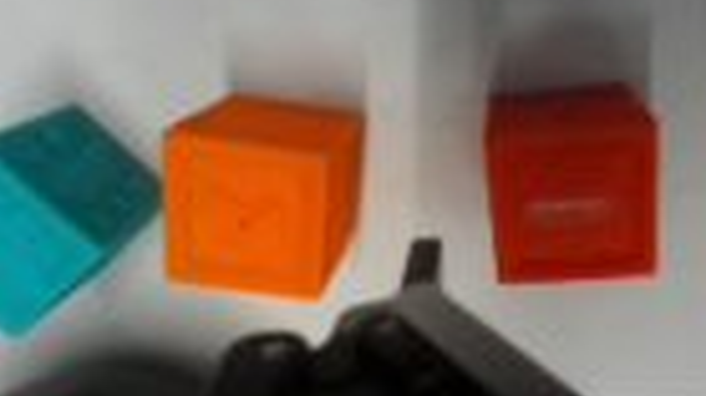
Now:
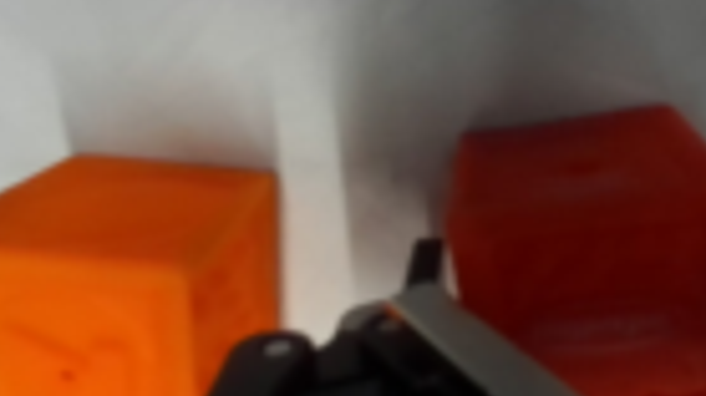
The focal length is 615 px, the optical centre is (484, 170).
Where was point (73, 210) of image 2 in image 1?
[248, 123]
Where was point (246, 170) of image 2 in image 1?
[345, 111]
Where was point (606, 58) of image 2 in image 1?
[588, 48]
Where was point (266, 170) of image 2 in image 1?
[358, 112]
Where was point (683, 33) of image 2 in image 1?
[638, 34]
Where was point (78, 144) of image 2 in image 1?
[234, 87]
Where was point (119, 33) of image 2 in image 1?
[271, 14]
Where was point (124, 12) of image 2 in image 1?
[276, 1]
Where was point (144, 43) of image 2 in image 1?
[287, 22]
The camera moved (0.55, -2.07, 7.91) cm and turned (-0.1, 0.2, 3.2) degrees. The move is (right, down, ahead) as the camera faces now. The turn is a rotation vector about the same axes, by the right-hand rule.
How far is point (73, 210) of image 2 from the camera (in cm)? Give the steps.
Match in image 1: (248, 123)
Lens distortion: small
Corrected for the turn = (248, 123) rotated by (0.1, -0.2, -3.2) degrees = (243, 135)
Parallax in x = 243 - 73 = 170 px
Pixels from centre = 243 - 484 = -241 px
Depth = (focal length * move right - pixels from centre * move ahead) / parallax = (615 * 0.55 - (-241) * 7.91) / 170 = (338.25 - (-1906.31)) / 170 = 2244.56 / 170 = 13.2 cm
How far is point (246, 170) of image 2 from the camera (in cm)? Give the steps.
Match in image 1: (345, 111)
Lens distortion: small
Corrected for the turn = (345, 111) rotated by (0.1, -0.2, -3.2) degrees = (340, 118)
Parallax in x = 340 - 246 = 94 px
Pixels from centre = 340 - 484 = -144 px
Depth = (focal length * move right - pixels from centre * move ahead) / parallax = (615 * 0.55 - (-144) * 7.91) / 94 = (338.25 - (-1139.04)) / 94 = 1477.29 / 94 = 15.7 cm
